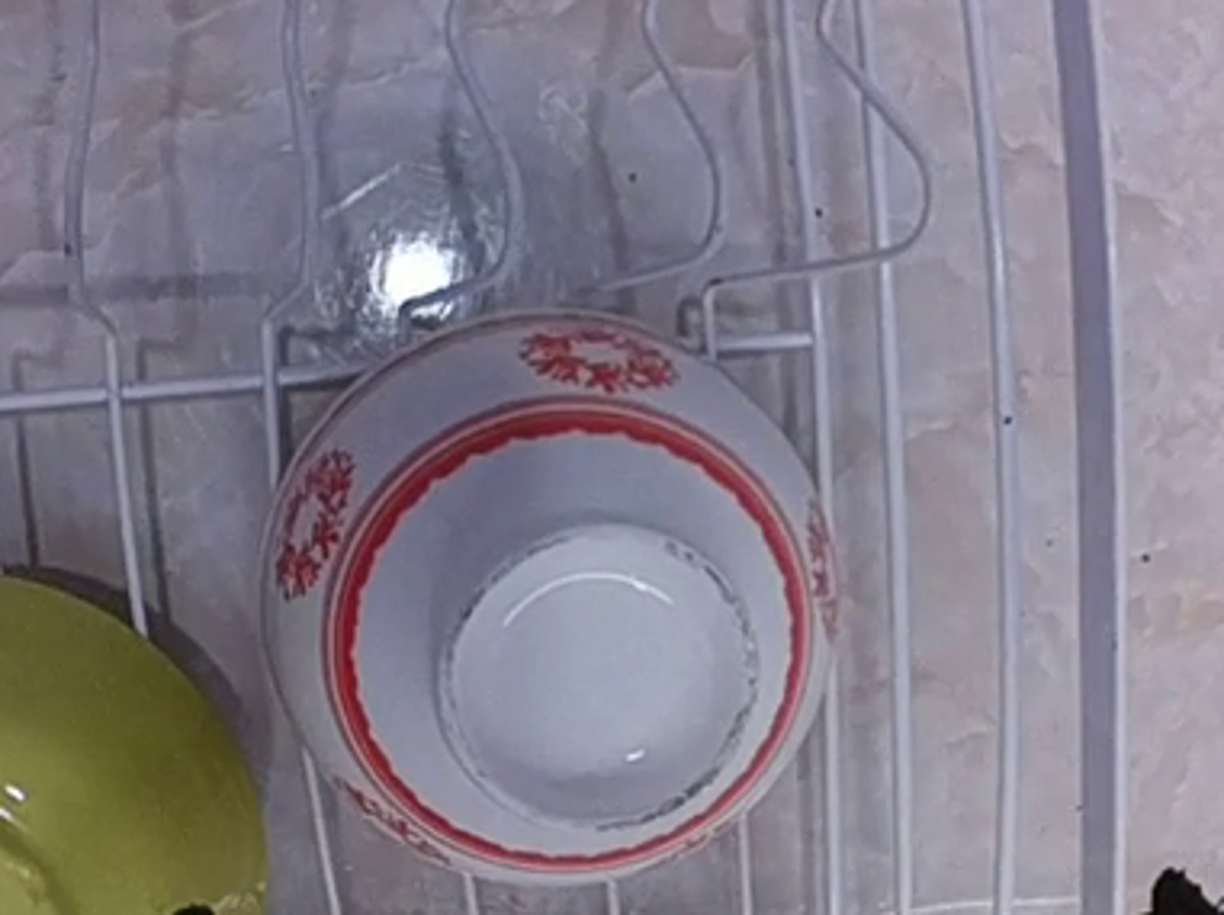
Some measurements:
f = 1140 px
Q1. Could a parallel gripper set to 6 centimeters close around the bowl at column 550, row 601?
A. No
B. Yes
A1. A.

